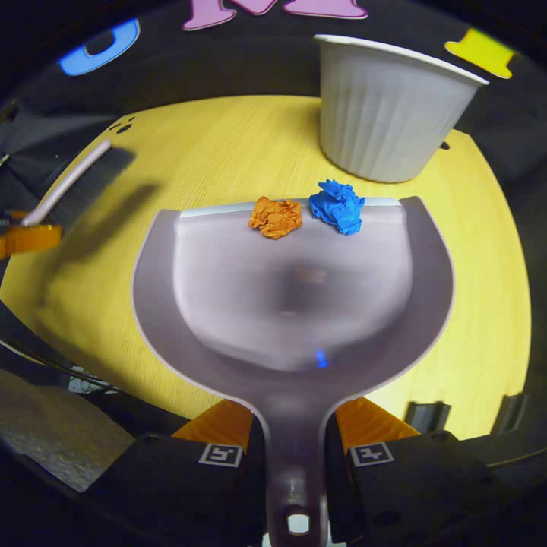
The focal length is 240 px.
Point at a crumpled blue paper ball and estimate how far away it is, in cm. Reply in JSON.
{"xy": [338, 205], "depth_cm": 16.6}
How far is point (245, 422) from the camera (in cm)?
9.3
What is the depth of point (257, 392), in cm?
12.0
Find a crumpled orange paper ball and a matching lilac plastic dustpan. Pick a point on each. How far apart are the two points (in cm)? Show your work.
Crumpled orange paper ball: at (276, 216), depth ≈ 17.5 cm
Matching lilac plastic dustpan: at (292, 304), depth ≈ 17.1 cm
Gap in the image plane ≈ 7.4 cm
Depth gap = 17.5 - 17.1 = 0.4 cm
Total distance = sqrt(gap in the image plane^2 + depth gap^2) = sqrt(7.4^2 + 0.4^2) = 7.4 cm
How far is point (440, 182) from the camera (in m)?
0.268
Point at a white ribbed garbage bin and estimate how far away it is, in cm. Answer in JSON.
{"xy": [387, 114], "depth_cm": 16.4}
